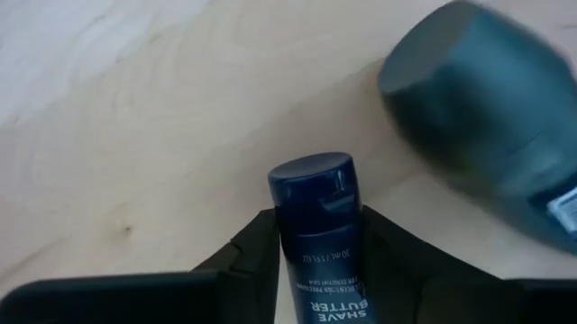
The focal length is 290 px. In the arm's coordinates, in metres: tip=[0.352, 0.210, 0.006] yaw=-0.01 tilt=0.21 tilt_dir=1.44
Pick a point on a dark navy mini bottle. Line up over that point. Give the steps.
Dark navy mini bottle: at (317, 235)
Where the gripper would land: (317, 215)
Error right in the image ~ -0.002 m
Error up in the image ~ 0.002 m
Image right, in the arm's axes = (cos(yaw), sin(yaw)) = (cos(-0.01), sin(-0.01)) = (1.000, -0.010)
Image up, in the arm's axes = (-sin(yaw), cos(yaw)) = (0.010, 1.000)
Move = error right * image right + error up * image up = -0.002 * (1.000, -0.010) + 0.002 * (0.010, 1.000) = (-0.002, 0.002) m
Goal = tip + move = (0.352, 0.210) + (-0.002, 0.002) = (0.350, 0.212) m
Length of the move = sqrt((-0.002)**2 + 0.002**2) = 0.003 m
Lined up to begin with (within 0.02 m)? 0.003 < 0.02, so yes
